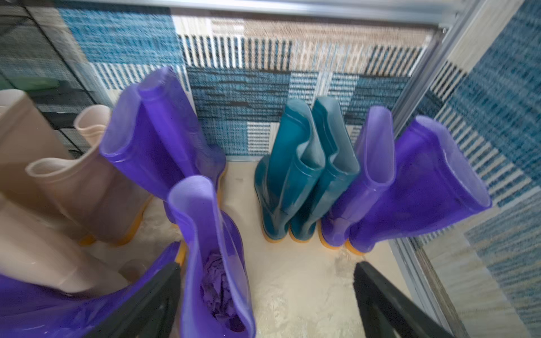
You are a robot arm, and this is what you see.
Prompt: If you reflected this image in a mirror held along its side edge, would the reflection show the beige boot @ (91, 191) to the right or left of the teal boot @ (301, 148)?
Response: right

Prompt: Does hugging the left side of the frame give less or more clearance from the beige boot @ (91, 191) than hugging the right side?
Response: less

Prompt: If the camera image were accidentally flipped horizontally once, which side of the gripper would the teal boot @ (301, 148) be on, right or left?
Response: left

